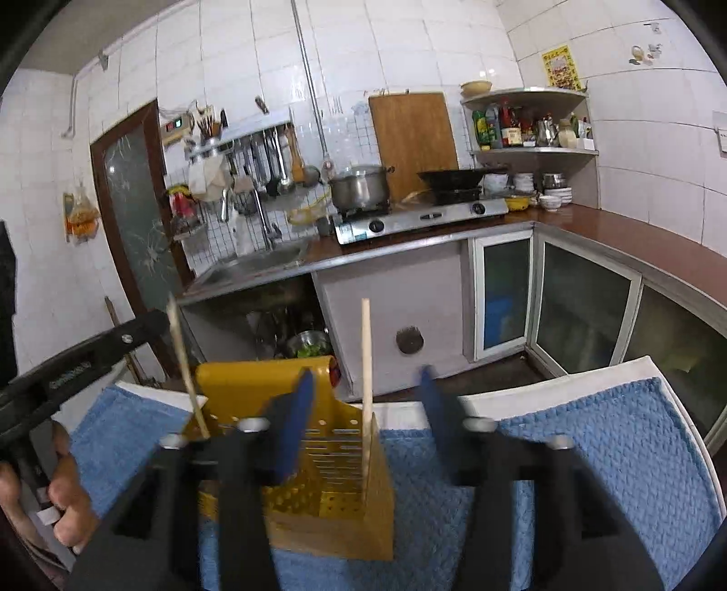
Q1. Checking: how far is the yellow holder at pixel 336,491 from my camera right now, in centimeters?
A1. 23.3 cm

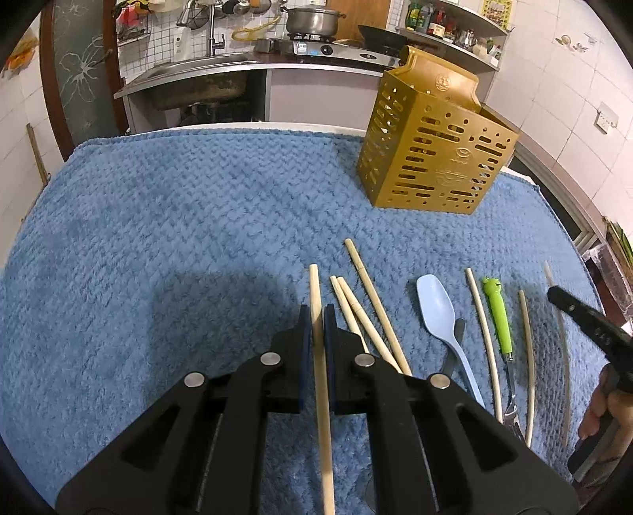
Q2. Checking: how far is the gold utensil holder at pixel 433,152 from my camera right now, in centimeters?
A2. 20.0 cm

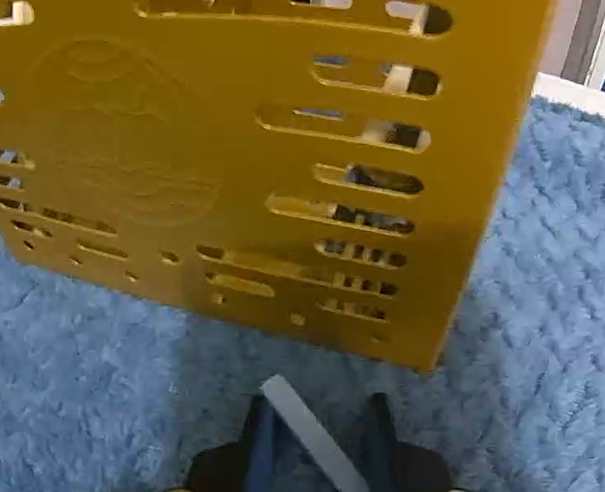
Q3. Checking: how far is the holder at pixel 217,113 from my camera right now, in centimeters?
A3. 8.7 cm

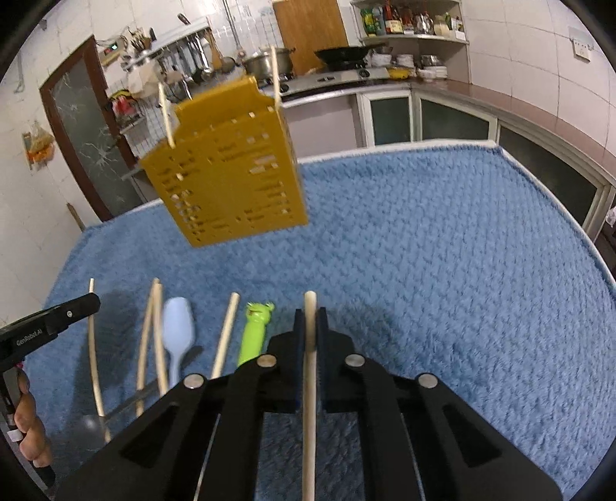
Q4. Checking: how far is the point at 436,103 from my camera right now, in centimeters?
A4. 83.7 cm

